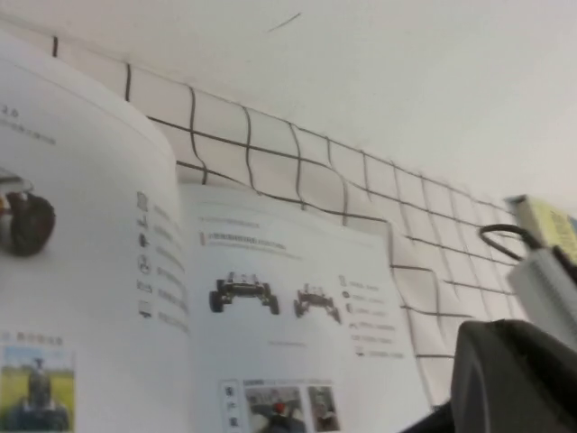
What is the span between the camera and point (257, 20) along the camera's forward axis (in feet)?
1.255

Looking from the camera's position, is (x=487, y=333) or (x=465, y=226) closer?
(x=487, y=333)

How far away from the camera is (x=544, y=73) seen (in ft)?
1.627

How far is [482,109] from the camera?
52.7 cm

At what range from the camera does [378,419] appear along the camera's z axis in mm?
389

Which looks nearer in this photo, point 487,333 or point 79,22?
point 487,333

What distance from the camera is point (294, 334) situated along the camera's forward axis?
375mm

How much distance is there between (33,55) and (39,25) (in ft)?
0.116

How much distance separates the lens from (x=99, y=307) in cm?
25.6

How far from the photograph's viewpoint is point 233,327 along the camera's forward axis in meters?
0.347

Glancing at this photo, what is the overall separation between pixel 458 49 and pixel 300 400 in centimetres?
30.3

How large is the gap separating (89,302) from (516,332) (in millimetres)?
202

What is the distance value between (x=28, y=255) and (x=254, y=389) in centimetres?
15.6

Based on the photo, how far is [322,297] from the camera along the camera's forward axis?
414 mm

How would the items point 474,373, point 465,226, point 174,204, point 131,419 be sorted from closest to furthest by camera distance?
point 474,373, point 131,419, point 174,204, point 465,226

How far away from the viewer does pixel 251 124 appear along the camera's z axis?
1.540 ft

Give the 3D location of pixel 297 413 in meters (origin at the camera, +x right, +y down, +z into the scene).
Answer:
(0.008, 0.119, 0.342)

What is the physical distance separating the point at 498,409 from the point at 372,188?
48.5cm

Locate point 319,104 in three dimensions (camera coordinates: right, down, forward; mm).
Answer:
(30, -105, 477)

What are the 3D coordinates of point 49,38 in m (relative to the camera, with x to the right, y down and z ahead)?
(-0.156, -0.123, 0.364)

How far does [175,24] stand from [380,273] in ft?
0.871

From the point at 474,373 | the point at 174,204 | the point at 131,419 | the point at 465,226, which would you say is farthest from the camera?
the point at 465,226
